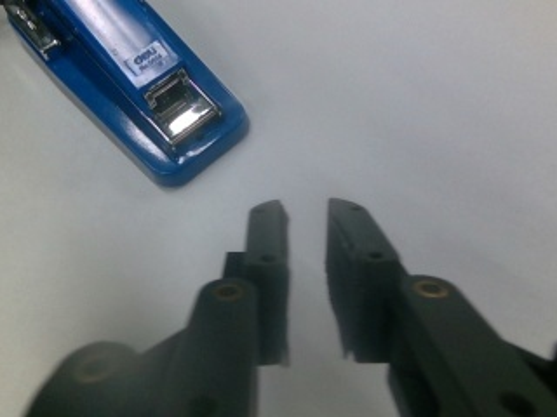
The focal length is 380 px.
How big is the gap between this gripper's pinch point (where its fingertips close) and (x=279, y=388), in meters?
0.058

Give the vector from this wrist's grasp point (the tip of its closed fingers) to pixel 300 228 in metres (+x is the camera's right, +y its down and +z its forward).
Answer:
(0.002, 0.001, 0.037)

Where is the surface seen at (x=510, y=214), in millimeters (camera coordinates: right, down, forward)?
(91, 2, 149)

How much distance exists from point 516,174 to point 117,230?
0.164m

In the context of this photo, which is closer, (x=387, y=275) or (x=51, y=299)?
(x=387, y=275)

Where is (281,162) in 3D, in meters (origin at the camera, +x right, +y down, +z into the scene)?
(0.001, -0.020, 0.161)

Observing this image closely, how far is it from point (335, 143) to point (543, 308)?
0.099 meters

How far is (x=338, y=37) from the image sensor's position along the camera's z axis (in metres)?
0.185

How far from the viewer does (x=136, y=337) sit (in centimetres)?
13.7

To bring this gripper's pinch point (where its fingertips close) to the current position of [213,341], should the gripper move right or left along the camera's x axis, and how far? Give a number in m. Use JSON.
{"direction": "left", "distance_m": 0.017}

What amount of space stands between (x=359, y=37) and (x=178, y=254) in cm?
13.4

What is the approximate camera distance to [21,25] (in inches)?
6.92

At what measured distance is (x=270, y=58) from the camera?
0.182 metres

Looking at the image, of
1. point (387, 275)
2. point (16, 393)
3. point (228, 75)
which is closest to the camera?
point (387, 275)

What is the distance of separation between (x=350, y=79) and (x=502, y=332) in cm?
12.1

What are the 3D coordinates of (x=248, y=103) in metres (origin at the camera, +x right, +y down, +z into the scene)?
(-0.014, -0.048, 0.173)

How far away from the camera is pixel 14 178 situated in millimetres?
163

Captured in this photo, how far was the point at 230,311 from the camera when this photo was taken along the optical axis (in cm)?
6.7

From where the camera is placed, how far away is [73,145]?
16.8 centimetres

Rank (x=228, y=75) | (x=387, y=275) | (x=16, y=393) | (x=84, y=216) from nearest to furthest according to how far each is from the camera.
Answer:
(x=387, y=275) → (x=16, y=393) → (x=84, y=216) → (x=228, y=75)

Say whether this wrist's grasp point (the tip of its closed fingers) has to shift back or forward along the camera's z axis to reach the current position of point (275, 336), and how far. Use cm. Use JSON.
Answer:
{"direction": "back", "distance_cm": 3.5}

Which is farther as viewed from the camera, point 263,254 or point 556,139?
point 556,139

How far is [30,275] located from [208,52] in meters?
0.127

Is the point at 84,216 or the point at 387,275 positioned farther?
the point at 84,216

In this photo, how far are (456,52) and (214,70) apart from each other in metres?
0.115

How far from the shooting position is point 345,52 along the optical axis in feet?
0.594

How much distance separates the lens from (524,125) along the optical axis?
0.535ft
